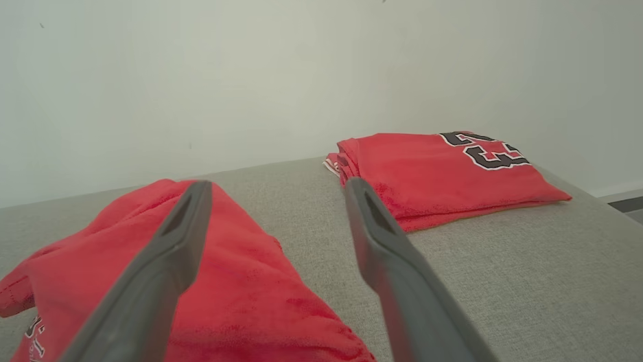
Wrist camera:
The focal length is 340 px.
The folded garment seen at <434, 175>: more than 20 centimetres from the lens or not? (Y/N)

Y

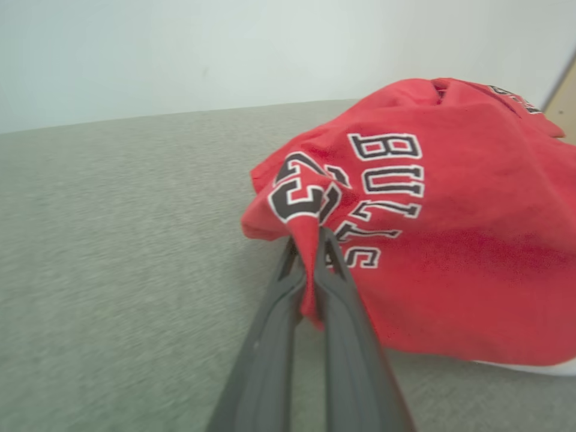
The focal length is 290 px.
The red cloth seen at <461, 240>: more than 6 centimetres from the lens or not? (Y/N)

Y

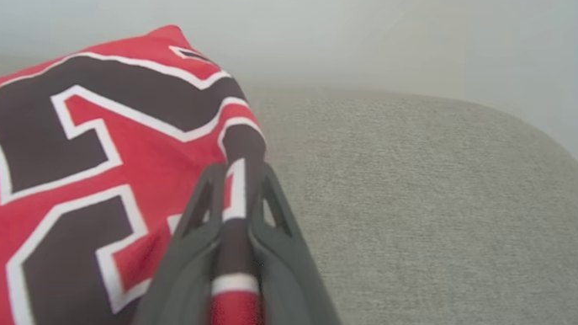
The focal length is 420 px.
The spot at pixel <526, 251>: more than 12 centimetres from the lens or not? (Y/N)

Y

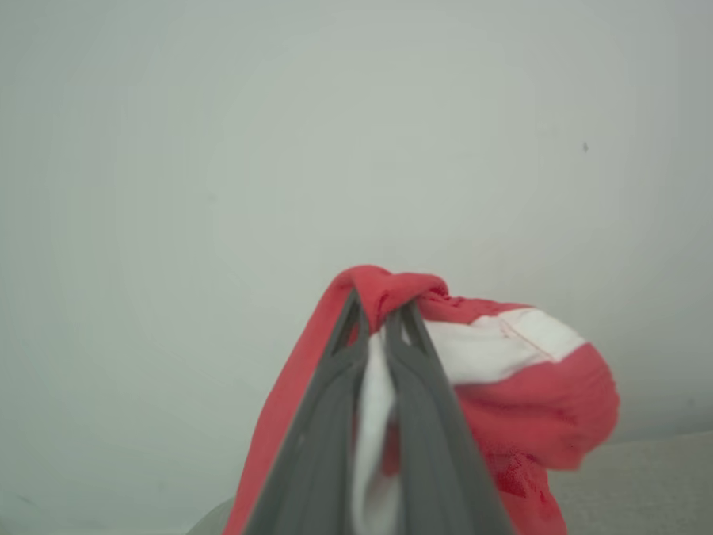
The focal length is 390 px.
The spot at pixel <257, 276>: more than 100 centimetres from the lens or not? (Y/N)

N

